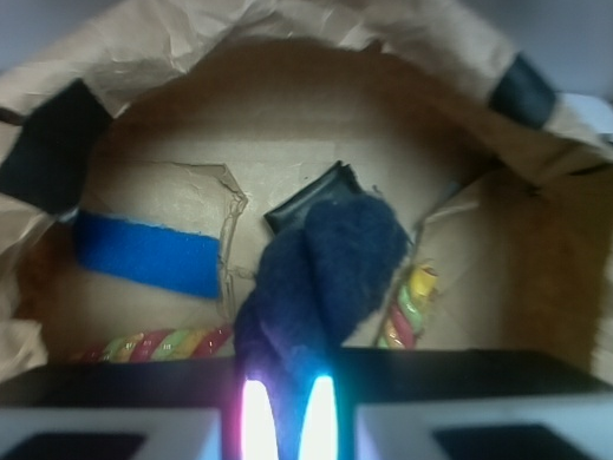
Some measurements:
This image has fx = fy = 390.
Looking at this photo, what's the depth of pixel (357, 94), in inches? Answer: 8.1 in.
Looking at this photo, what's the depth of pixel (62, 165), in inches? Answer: 4.2 in.
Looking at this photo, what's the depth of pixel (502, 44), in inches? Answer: 4.8 in.
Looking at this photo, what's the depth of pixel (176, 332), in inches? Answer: 7.6 in.
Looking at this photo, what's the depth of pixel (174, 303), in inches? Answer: 7.7 in.
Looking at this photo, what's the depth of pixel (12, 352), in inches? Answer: 3.9 in.
